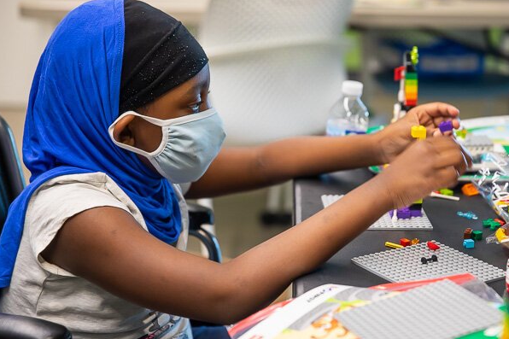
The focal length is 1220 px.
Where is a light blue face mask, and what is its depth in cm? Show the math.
Location: (182, 144)
Edge pixels: (116, 144), (224, 140)
Apparent span = √((224 − 116)² + (144 − 140)²) = 108 px
True span ≈ 11.9 cm
Depth = focal length × true span / apparent span = 1220 × 11.9 / 108 = 134.4 cm
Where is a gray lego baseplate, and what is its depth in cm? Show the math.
Location: (419, 318)
Edge pixels: (348, 329), (496, 308)
Apparent span = √((496 − 348)² + (329 − 308)²) = 149 px
True span ≈ 13.9 cm
Depth = focal length × true span / apparent span = 1220 × 13.9 / 149 = 113.8 cm
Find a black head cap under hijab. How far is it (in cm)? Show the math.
Location: (155, 55)
Edge pixels: (147, 103), (161, 11)
Apparent span = √((161 − 147)² + (103 − 11)²) = 93 px
True span ≈ 10.0 cm
Depth = focal length × true span / apparent span = 1220 × 10.0 / 93 = 131.2 cm
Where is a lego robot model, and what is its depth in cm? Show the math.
Location: (406, 84)
Edge pixels: (401, 117), (412, 48)
Apparent span = √((412 − 401)² + (117 − 48)²) = 70 px
True span ≈ 8.6 cm
Depth = focal length × true span / apparent span = 1220 × 8.6 / 70 = 149.9 cm
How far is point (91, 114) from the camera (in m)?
1.294
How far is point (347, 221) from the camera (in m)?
1.264
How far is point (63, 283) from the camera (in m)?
1.280
